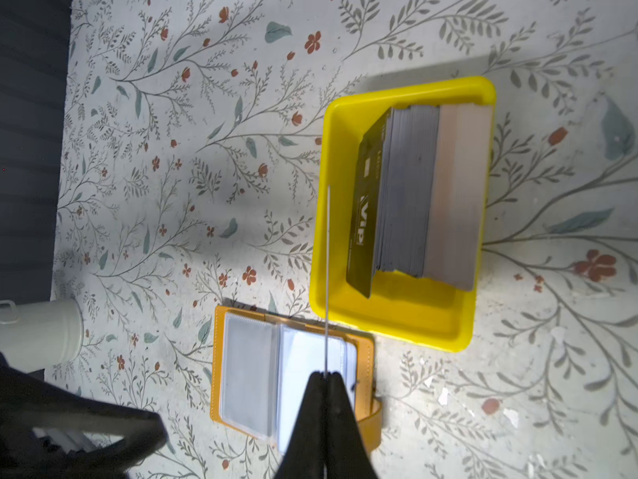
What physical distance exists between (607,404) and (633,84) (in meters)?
0.153

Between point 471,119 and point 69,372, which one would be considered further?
point 69,372

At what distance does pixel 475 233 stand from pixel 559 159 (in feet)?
0.243

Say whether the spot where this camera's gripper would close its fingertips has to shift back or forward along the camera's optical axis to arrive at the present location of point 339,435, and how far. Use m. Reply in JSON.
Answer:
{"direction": "back", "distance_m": 0.029}

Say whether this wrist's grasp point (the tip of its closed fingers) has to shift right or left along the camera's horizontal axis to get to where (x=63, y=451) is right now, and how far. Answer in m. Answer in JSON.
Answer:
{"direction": "left", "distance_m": 0.125}

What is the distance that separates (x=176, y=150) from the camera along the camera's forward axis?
0.317 metres

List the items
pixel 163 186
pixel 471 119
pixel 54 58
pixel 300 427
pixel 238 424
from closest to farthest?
pixel 300 427, pixel 471 119, pixel 238 424, pixel 163 186, pixel 54 58

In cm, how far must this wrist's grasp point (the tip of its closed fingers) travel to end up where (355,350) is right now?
10.6

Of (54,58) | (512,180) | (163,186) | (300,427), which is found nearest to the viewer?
(300,427)

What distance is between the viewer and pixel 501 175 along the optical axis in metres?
0.158

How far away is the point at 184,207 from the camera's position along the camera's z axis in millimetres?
308

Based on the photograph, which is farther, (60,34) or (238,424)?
(60,34)

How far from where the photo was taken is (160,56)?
338 millimetres

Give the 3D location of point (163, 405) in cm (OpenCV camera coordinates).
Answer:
(-18.0, 18.0, 32.1)

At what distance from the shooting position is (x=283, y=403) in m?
0.223

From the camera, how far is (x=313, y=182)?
22.4 cm

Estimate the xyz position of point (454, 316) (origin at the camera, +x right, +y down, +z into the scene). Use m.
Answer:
(0.071, 0.038, 0.139)

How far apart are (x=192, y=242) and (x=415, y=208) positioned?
249 millimetres

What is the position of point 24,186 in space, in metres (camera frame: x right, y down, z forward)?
(-0.524, -0.090, 0.494)

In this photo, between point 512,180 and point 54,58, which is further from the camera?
point 54,58

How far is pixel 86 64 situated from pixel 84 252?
283mm

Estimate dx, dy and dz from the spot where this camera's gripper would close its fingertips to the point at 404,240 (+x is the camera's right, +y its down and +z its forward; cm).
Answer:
(4.4, -4.8, 4.7)

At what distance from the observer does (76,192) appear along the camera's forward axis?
0.447m

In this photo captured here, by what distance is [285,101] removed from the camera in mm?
240

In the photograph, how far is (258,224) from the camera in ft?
0.830

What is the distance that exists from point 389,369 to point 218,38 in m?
0.339
